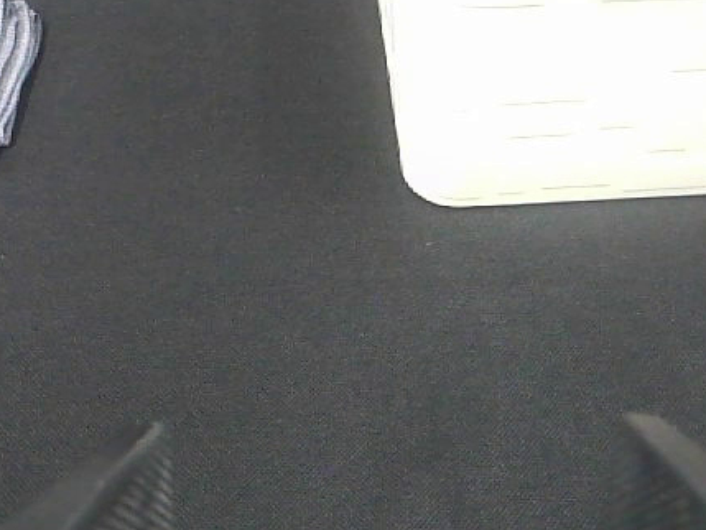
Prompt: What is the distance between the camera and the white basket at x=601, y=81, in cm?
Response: 39.8 centimeters

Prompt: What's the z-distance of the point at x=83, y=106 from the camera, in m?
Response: 0.541 meters

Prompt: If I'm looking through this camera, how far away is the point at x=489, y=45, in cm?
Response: 37.8 centimeters

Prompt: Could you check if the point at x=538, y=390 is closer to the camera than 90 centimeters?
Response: yes

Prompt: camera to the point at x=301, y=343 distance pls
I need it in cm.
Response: 42.4 centimeters

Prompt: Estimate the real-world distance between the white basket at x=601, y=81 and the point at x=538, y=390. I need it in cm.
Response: 15.5 centimeters

